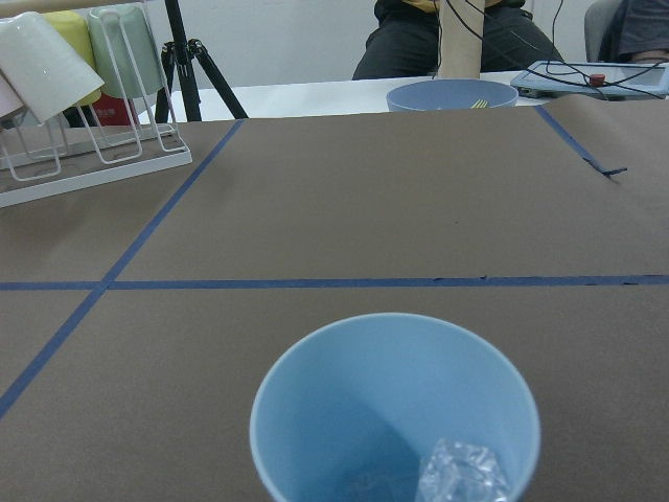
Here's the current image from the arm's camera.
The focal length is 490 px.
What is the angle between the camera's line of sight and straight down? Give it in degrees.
59°
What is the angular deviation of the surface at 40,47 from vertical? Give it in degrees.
27°
